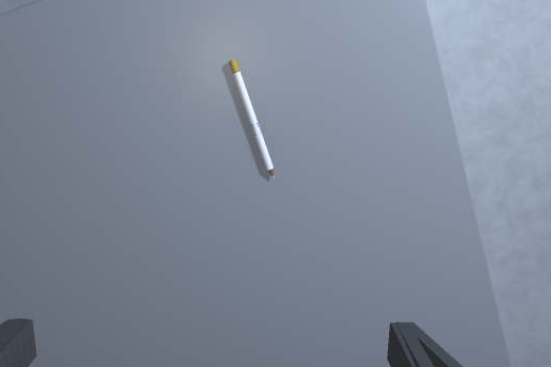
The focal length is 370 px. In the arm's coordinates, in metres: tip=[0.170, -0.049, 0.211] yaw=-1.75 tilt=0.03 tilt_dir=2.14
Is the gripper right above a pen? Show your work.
Pen: pixel (251, 116)
Where the gripper would land: (256, 133)
Error right in the image ≈ -0.005 m
Error up in the image ≈ 0.017 m
Image right, in the arm's axes = (cos(yaw), sin(yaw)) = (cos(-1.75), sin(-1.75)) = (-0.178, -0.984)
Image up, in the arm's axes = (-sin(yaw), cos(yaw)) = (0.984, -0.178)
Move = error right × image right + error up × image up = -0.005 × (-0.178, -0.984) + 0.017 × (0.984, -0.178) = (0.018, 0.002) m
New position = tip + move = (0.170, -0.049) + (0.018, 0.002) = (0.188, -0.047) m
Distance to move = √(0.018² + 0.002²) = 0.018 m
Lined up (within 0.02 m)? 0.018 < 0.02, so yes
